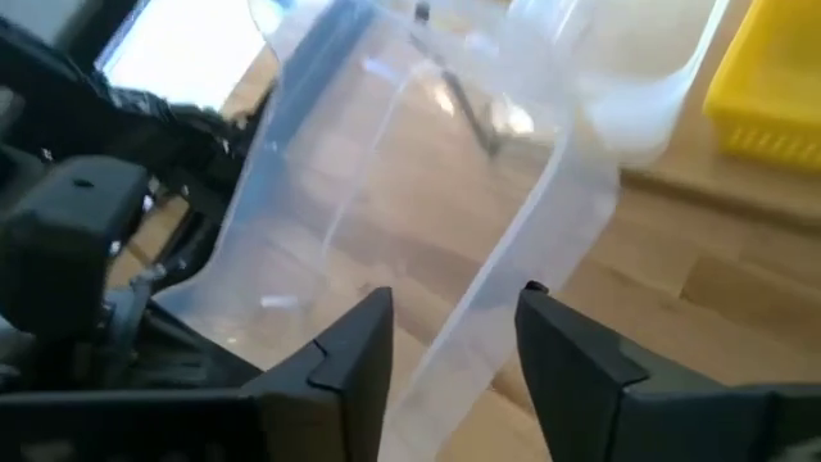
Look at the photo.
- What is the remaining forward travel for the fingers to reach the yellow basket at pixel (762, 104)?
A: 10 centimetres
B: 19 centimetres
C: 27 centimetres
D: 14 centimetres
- D: 14 centimetres
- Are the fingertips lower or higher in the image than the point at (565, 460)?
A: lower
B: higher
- B: higher
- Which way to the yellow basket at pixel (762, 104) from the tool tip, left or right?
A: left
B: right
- B: right
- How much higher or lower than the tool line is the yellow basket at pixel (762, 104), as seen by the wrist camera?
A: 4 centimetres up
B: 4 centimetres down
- A: 4 centimetres up
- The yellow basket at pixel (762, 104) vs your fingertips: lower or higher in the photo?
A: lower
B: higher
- B: higher
